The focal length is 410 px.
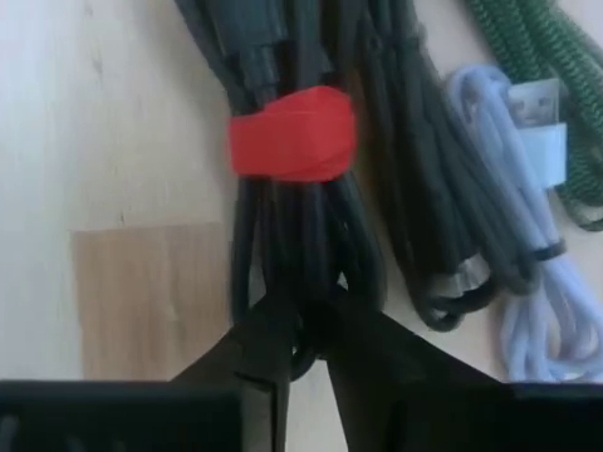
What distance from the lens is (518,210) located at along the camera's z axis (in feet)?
0.375

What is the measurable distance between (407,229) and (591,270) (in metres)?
0.084

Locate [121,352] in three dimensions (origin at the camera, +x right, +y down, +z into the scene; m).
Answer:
(-0.046, 0.032, 0.101)

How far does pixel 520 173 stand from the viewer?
0.364ft

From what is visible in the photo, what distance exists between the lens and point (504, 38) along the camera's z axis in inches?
4.95

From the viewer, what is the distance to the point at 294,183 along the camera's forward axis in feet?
0.316

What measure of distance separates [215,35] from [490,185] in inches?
3.12

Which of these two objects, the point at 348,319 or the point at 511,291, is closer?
the point at 348,319

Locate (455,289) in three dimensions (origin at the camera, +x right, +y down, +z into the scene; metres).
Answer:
(0.040, 0.016, 0.109)

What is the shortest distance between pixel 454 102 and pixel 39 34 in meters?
0.110

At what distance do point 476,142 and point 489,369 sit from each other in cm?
7.6

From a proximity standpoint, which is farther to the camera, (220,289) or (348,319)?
(220,289)

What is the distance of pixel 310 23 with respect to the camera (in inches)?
3.75

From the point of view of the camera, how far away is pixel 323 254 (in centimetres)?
9.9

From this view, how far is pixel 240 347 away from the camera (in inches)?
2.70

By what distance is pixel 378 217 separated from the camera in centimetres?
11.8
